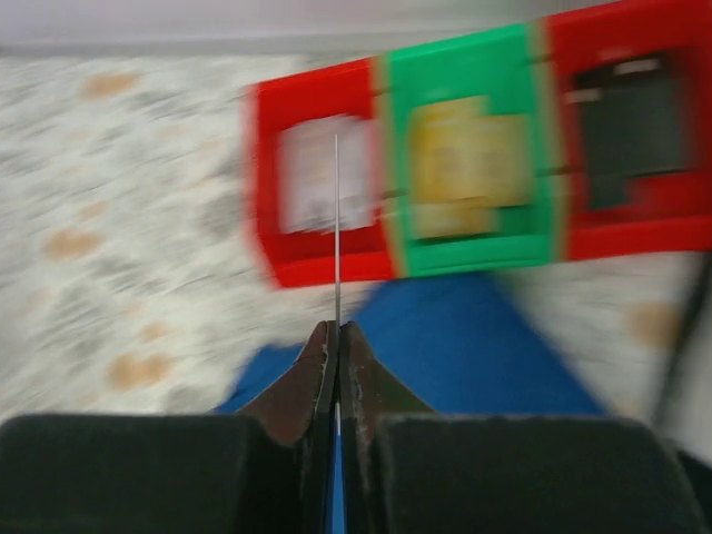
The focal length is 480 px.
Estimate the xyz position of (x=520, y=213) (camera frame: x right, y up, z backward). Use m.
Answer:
(0.140, 0.046, -0.415)

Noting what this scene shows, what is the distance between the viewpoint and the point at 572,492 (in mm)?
30

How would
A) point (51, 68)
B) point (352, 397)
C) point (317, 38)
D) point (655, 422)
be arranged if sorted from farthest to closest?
point (51, 68), point (317, 38), point (655, 422), point (352, 397)

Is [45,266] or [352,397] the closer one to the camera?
[352,397]

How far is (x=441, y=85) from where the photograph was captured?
0.430 m

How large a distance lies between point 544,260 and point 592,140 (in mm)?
112

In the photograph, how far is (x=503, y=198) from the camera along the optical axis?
0.418 m

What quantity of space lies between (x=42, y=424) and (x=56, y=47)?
29.05 inches

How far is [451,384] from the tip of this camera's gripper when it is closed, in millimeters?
252

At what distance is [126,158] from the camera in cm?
54.8

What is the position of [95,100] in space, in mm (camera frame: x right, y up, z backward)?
(-320, 204, -578)

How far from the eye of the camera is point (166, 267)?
1.656ft

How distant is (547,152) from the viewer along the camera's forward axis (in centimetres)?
36.0

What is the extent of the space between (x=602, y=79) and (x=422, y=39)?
0.563 feet

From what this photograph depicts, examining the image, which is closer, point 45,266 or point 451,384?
point 451,384

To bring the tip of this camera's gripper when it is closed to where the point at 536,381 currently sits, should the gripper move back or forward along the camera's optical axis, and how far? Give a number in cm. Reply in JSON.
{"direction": "forward", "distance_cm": 21.1}

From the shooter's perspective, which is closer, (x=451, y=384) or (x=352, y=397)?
(x=352, y=397)

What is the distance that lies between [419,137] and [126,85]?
37.1 centimetres

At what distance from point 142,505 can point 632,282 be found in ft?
1.405

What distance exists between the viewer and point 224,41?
1.744ft

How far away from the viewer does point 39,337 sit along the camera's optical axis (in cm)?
53.2

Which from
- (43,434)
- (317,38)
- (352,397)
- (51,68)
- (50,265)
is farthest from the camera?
(51,68)

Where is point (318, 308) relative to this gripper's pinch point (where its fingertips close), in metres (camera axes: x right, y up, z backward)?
(-0.030, -0.019, -0.303)

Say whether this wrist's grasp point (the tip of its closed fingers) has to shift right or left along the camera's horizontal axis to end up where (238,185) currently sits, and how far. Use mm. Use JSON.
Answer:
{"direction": "left", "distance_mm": 118}

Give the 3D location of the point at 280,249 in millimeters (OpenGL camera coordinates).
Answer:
(-69, 16, -440)

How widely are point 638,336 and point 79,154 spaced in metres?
0.615

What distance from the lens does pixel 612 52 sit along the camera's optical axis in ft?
1.311
